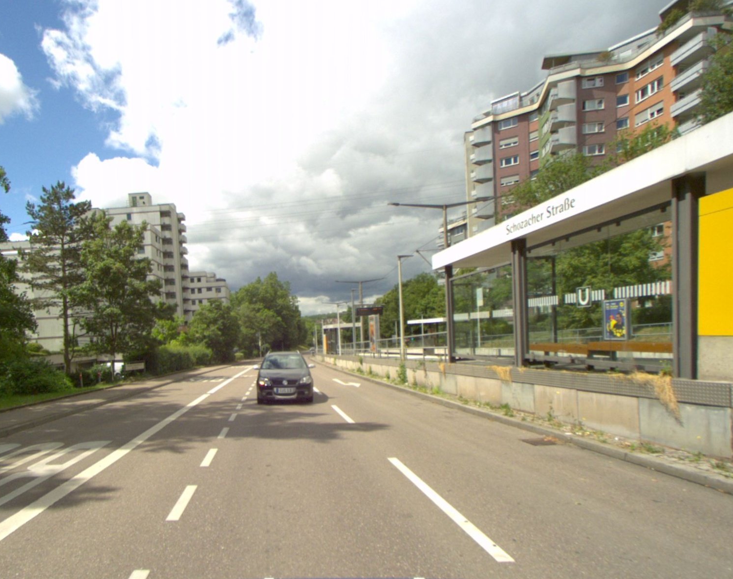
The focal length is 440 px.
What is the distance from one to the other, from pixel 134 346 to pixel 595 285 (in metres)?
31.2

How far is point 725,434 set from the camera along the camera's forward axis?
557 cm

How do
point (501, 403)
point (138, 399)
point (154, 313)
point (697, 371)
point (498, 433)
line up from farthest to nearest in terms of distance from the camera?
point (154, 313)
point (138, 399)
point (501, 403)
point (498, 433)
point (697, 371)

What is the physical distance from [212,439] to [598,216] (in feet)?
23.7

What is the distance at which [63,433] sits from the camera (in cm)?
818

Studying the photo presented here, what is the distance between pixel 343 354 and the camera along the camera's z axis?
1478 inches

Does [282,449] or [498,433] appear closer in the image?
[282,449]

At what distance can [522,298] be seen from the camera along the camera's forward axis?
9.59 meters

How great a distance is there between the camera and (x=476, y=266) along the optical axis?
13.0m

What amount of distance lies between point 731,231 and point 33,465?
9.44 metres

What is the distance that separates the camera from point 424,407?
1218cm

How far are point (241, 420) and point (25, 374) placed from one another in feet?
42.3

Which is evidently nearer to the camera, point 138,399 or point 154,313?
point 138,399

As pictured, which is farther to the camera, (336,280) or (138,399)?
(336,280)

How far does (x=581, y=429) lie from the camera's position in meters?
7.68

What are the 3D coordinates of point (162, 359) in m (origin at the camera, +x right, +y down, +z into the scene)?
(-13.41, 4.41, 26.66)

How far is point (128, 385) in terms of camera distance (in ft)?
64.9

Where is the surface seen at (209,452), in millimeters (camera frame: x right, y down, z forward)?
(-2652, 2701, 6789)

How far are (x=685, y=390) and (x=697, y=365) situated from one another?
343 millimetres

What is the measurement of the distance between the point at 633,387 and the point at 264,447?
213 inches

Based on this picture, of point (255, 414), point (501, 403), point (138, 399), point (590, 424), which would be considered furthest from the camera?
point (138, 399)

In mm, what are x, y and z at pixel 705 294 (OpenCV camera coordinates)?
(3622, 132, 5969)

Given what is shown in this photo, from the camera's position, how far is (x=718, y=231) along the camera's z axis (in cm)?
589
